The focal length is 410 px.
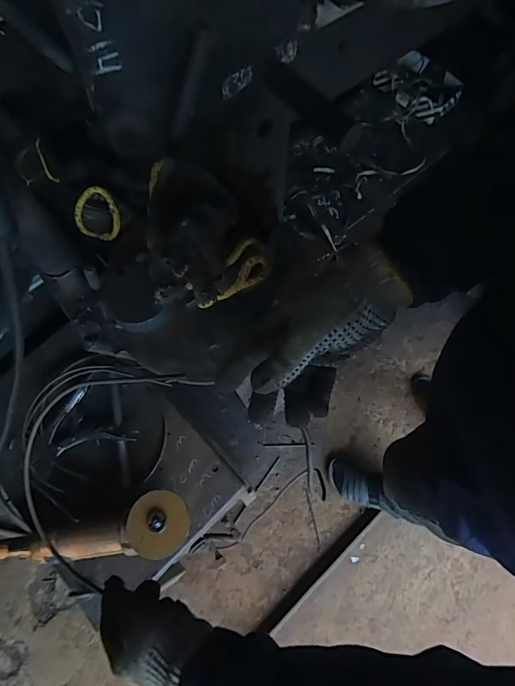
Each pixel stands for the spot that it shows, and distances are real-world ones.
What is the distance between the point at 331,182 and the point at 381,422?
719 mm

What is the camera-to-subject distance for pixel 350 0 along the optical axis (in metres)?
0.487

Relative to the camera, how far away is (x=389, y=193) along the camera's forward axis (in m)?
1.074

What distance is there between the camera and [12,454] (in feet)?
2.402

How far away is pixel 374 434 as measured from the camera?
4.093ft

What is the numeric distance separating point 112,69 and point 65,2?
0.073 meters

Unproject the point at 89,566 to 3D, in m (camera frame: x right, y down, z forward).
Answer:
(-0.283, 0.377, 0.689)

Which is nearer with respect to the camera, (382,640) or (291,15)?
(291,15)

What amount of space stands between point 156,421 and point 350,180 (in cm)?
78.1

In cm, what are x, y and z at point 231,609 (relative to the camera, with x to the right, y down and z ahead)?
(-7.0, 71.4, 109.8)

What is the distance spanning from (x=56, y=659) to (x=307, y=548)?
28.12 inches

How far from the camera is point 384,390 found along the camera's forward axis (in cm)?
130.0

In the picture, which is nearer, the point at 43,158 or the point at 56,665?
the point at 43,158

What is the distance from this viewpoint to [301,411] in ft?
1.156

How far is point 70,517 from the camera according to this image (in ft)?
2.156

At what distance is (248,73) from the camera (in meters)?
0.500

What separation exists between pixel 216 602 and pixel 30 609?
0.510m

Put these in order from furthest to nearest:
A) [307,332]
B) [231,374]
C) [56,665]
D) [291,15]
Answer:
[56,665] > [291,15] > [231,374] > [307,332]

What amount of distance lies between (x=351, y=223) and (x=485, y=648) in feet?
3.879

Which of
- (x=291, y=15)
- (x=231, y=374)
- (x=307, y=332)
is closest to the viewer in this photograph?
(x=307, y=332)

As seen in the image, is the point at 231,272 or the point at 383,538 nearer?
the point at 231,272

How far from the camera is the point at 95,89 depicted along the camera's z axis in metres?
0.476

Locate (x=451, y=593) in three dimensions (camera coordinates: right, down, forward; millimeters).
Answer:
(538, 696, 1136)
